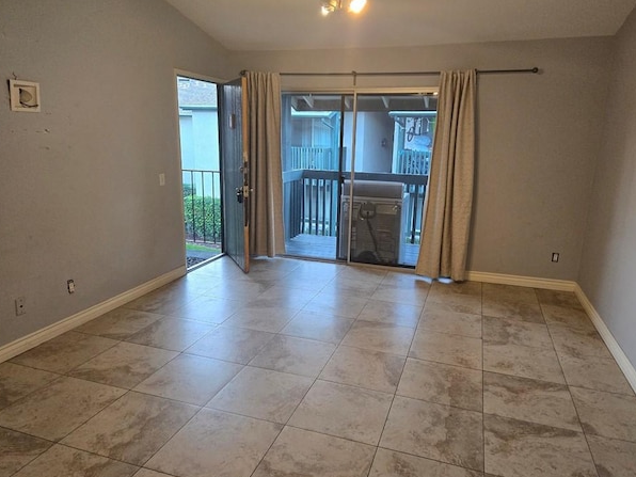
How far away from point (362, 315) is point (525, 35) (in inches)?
116

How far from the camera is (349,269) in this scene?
4.78 metres

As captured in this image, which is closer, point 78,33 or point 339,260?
point 78,33

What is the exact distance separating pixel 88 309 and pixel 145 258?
2.37 feet

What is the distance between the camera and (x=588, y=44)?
146 inches

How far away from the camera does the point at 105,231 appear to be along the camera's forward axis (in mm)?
3387

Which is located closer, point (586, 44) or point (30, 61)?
point (30, 61)

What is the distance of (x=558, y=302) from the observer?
388cm

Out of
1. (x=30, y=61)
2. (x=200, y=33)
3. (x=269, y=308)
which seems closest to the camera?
(x=30, y=61)

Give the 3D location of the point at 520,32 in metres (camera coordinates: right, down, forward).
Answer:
(1.83, -1.86, 3.73)

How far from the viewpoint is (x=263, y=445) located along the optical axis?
1998 millimetres

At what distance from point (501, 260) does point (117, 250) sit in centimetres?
370

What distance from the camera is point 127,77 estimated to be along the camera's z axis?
3.44m

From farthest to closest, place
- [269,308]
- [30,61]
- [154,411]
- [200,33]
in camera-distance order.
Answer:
[200,33]
[269,308]
[30,61]
[154,411]

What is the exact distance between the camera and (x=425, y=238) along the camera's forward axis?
444cm

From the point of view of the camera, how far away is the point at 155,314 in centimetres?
346

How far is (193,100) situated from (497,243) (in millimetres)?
5579

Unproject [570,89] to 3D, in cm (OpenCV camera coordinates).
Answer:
(233, -138, 381)

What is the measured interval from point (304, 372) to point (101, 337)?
60.5 inches

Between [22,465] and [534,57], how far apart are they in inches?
185

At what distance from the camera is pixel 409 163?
15.3 ft

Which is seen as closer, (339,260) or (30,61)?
(30,61)

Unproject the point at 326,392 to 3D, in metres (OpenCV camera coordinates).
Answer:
(0.05, 0.89, 2.43)
